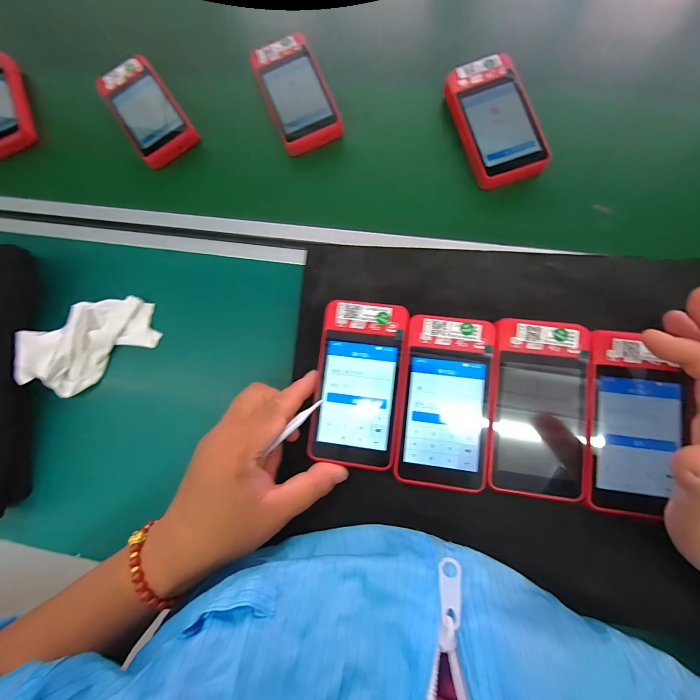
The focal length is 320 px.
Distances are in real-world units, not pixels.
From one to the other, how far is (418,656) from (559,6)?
2598 millimetres

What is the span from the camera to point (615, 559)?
212 millimetres

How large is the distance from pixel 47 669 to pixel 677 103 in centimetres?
251.2

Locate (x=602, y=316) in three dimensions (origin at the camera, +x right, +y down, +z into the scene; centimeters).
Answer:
(18.9, -2.5, 23.6)

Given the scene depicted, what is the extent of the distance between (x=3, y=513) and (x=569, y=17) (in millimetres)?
2679

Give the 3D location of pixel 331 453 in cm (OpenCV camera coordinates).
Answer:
(-1.4, 7.8, 23.7)

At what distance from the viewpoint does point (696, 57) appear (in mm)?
1355

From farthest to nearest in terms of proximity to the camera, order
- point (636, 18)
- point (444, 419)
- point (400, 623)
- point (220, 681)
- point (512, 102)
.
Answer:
point (636, 18), point (512, 102), point (444, 419), point (400, 623), point (220, 681)

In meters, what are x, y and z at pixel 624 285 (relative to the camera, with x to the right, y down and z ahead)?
(0.206, -0.048, 0.236)

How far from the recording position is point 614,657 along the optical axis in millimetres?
146

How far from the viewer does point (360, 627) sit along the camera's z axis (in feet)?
0.48

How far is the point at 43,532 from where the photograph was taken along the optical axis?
11.72 inches

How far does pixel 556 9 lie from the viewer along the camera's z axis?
162.0 cm

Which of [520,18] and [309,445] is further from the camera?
[520,18]

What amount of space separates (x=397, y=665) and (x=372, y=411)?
5.10 inches

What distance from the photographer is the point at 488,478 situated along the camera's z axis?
21.3cm

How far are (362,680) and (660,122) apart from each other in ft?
8.06

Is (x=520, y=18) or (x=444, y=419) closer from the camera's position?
(x=444, y=419)

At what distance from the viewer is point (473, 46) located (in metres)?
1.90

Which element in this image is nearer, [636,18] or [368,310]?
[368,310]

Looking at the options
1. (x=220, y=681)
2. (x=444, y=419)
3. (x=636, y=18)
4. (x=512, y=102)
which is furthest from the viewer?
(x=636, y=18)

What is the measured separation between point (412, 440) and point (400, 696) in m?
0.12

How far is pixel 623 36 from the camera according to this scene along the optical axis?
59.64 inches
